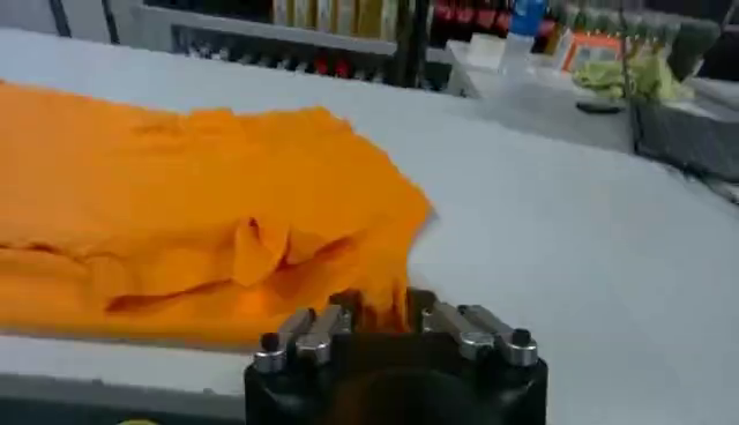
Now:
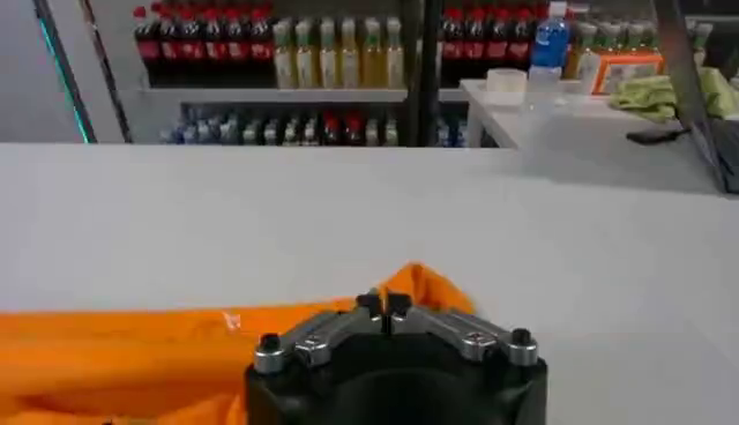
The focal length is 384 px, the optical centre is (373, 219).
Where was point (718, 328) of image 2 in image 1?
[591, 226]
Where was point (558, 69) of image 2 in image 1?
[531, 40]
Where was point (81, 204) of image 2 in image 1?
[103, 91]
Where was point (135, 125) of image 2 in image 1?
[125, 41]
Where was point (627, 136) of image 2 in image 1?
[577, 105]
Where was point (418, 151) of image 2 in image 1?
[401, 91]
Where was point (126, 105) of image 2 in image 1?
[118, 19]
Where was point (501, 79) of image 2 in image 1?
[483, 43]
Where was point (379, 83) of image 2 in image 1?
[371, 33]
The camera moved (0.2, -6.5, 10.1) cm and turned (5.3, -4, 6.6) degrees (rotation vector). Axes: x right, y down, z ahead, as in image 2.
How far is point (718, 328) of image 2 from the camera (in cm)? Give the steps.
In image 1: (591, 226)
Lens distortion: small
With the camera's turn undone = (591, 226) rotated by (-5.3, 4, -6.6) degrees = (630, 235)
Disparity in y = 235 − 328 = -93 px
Pixels from centre = 235 − 219 = 16 px
Depth = (focal length × move down − pixels from centre × move ahead) ÷ disparity = (384 × (-6.5) − 16 × 10.1) ÷ (-93) = (-2496 − 161.6) ÷ (-93) = -2657.6 ÷ (-93) = 28.6 cm
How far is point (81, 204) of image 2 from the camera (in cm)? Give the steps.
In image 1: (103, 91)
Lens distortion: small
With the camera's turn undone = (103, 91) rotated by (-5.3, 4, -6.6) degrees = (137, 162)
Disparity in x = 137 − 81 = 56 px
Pixels from centre = 137 − 373 = -236 px
Depth = (focal length × move right − pixels from centre × move ahead) ÷ disparity = (384 × 0.2 − (-236) × 10.1) ÷ 56 = (76.8 − (-2383.6)) ÷ 56 = 2460.4 ÷ 56 = 43.9 cm
